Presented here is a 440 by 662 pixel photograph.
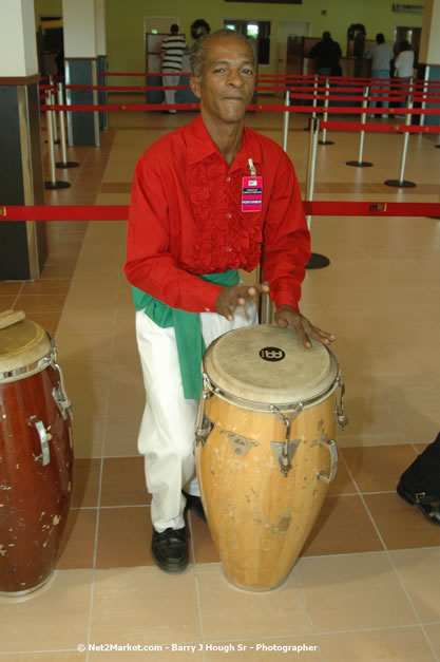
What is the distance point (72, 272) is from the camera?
16.3 ft

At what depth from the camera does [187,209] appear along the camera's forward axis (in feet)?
6.73

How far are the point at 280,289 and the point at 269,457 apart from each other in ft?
1.95

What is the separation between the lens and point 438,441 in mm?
2510

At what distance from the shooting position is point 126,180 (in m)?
7.82

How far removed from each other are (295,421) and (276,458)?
0.11 m

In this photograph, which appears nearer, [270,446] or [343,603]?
[270,446]

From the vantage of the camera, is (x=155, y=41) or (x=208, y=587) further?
(x=155, y=41)

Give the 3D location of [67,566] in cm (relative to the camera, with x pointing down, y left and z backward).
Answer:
(79, 51, -228)

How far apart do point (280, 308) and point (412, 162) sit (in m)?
7.95

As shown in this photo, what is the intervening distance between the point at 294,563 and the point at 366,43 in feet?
54.4

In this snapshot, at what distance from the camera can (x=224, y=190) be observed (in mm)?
2084

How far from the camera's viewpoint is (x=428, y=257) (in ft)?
17.8

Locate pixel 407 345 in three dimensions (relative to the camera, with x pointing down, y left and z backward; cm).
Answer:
(9, -108, -391)

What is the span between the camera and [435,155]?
9.81 meters

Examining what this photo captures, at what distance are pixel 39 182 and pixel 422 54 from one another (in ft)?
30.3

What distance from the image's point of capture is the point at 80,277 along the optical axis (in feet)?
16.1

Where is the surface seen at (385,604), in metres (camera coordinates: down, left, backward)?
(0.87, -0.53, -2.16)

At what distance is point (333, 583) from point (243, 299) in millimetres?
1045

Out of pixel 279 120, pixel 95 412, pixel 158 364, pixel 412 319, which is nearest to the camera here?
pixel 158 364

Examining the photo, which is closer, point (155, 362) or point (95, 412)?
point (155, 362)

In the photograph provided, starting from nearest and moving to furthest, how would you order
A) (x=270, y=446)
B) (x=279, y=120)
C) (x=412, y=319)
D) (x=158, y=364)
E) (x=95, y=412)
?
(x=270, y=446) < (x=158, y=364) < (x=95, y=412) < (x=412, y=319) < (x=279, y=120)

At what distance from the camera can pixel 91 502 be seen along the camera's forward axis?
2594 mm
